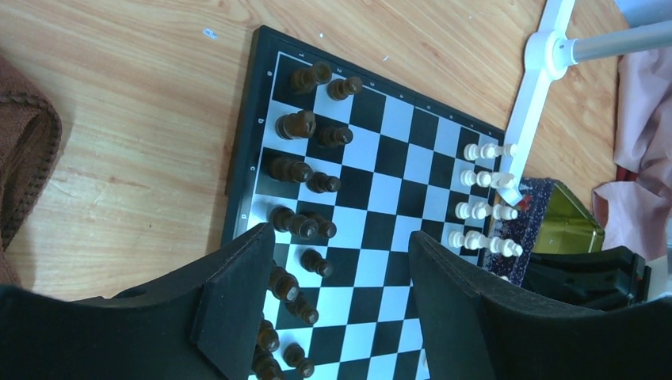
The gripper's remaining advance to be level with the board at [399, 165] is 125 mm.
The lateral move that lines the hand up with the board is 47 mm to the right.
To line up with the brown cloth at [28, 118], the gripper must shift left.
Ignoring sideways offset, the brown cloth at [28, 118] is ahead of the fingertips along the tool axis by 37 mm.
